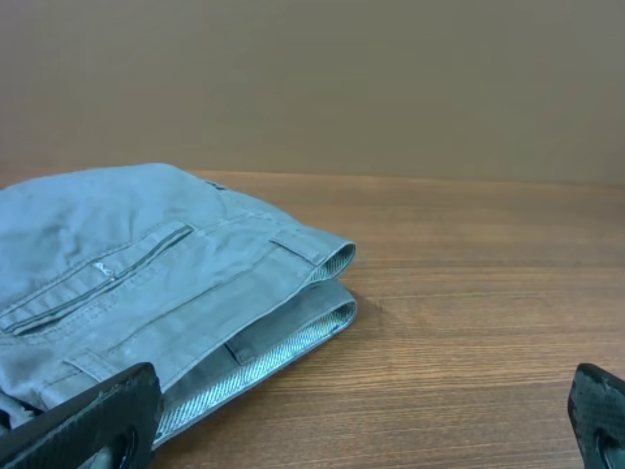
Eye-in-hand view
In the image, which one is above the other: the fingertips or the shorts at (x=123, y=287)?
the shorts at (x=123, y=287)
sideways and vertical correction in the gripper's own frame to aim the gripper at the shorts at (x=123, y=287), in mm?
164 left; 81 down
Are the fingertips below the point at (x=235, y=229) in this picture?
yes
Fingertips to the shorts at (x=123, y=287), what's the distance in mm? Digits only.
246
